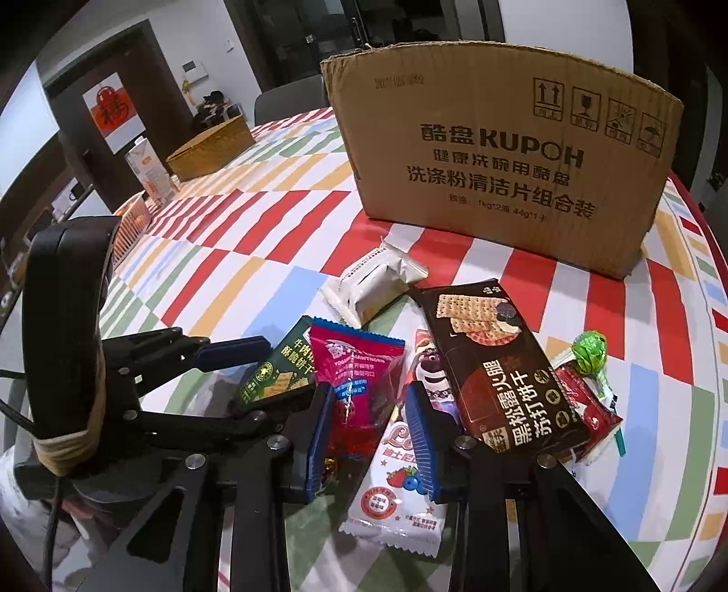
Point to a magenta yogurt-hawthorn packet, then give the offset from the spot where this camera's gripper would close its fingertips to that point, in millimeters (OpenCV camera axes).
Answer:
(355, 374), offset (-7, -9, -4)

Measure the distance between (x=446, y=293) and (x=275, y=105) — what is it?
3.276 ft

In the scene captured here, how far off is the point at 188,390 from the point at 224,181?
1.477 ft

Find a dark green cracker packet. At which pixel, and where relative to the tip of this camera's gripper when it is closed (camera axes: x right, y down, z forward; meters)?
[278,374], offset (-0.059, 0.002, 0.042)

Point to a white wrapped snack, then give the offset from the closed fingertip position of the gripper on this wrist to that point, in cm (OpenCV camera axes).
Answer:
(373, 287), offset (0.3, -5.3, 4.7)

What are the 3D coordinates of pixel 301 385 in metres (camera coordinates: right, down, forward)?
(-0.040, 0.043, 0.160)

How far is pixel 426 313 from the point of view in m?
0.16

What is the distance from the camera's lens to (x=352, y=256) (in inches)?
9.14

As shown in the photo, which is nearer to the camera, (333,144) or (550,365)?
(550,365)

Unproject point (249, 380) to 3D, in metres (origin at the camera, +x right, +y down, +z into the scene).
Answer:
(-0.081, 0.046, 0.176)

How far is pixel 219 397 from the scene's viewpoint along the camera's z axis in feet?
0.60

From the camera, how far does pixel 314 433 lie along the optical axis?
8.4cm

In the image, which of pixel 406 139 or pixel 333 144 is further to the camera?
pixel 333 144

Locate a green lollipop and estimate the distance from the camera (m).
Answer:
(589, 351), 0.118 m

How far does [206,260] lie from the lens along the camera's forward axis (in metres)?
0.30

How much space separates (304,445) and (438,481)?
41mm

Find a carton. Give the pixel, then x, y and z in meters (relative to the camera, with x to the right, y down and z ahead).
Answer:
[148, 169], at (-0.547, -0.361, 0.468)

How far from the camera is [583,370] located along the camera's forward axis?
0.392 ft

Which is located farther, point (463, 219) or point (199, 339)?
point (463, 219)

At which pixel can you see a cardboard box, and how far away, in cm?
[505, 169], 14.5 cm

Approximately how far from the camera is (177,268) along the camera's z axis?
313 millimetres

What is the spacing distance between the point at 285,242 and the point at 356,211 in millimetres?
78

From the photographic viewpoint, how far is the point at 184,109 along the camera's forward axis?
140.2 centimetres
